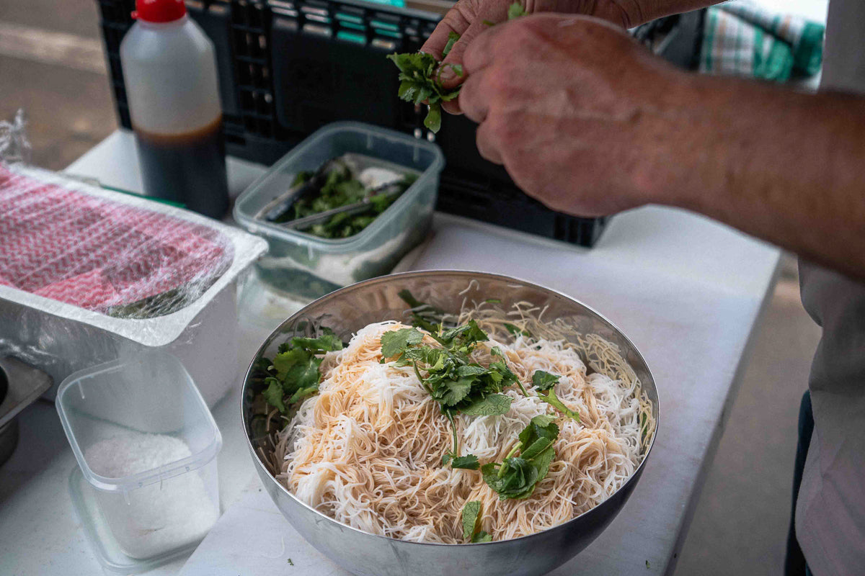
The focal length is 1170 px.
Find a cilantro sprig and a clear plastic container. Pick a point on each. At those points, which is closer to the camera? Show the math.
Cilantro sprig: pixel (453, 376), depth ≈ 84.3 cm
Clear plastic container: pixel (357, 250), depth ≈ 103.2 cm
Depths: 84.3 < 103.2
Answer: cilantro sprig
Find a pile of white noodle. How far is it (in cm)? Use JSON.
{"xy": [410, 435], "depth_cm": 83.8}
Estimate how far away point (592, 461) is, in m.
0.832
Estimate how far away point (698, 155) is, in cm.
65.6
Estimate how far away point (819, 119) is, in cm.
63.7
